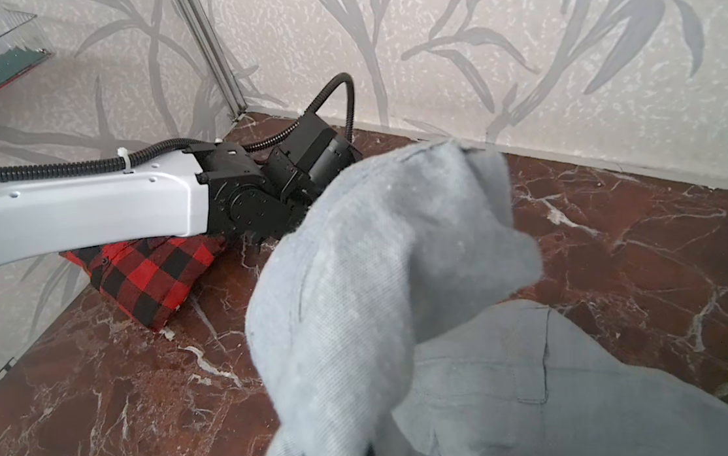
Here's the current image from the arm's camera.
the surface at column 579, row 170 → the surface at column 627, row 82 length:
12.6 centimetres
farther from camera (the surface at column 608, row 438 vs the surface at column 131, row 324):
the surface at column 131, row 324
distance from camera to the surface at column 97, row 29:
73.1 centimetres
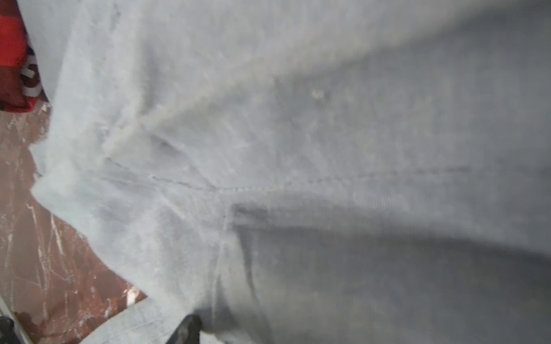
the surface at column 28, row 58 → the surface at column 68, row 53 length:
19.8 centimetres
distance from camera to the surface at column 28, row 58:
23.0 centimetres
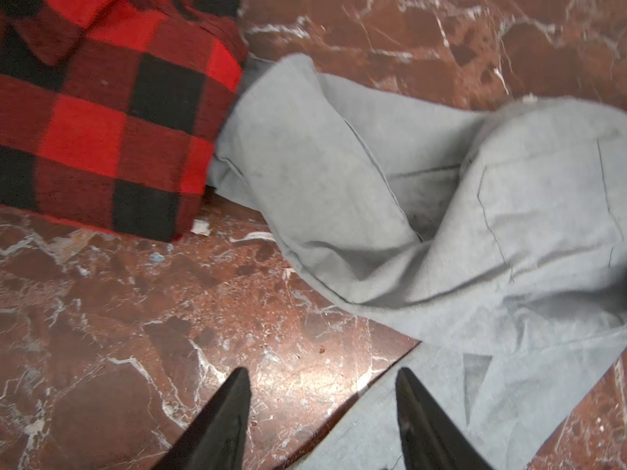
the surface at column 129, row 201 → the surface at column 405, row 32 length:
28.4 centimetres
distance from camera to the surface at column 108, row 163:
16.7 centimetres
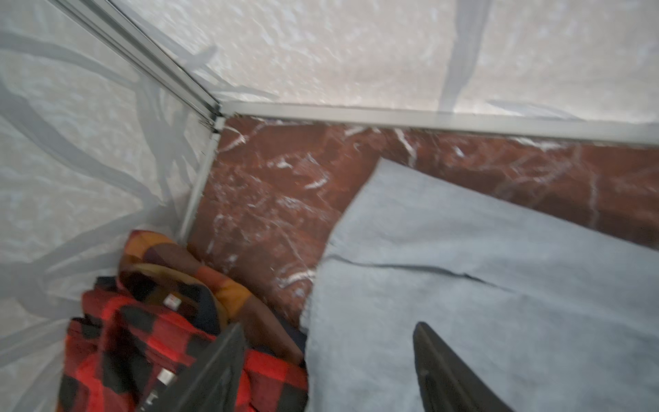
the surface at column 254, row 238 → the surface at column 210, row 260 length:
7.4 centimetres
distance from camera to the surface at column 210, row 260:
33.0 centimetres
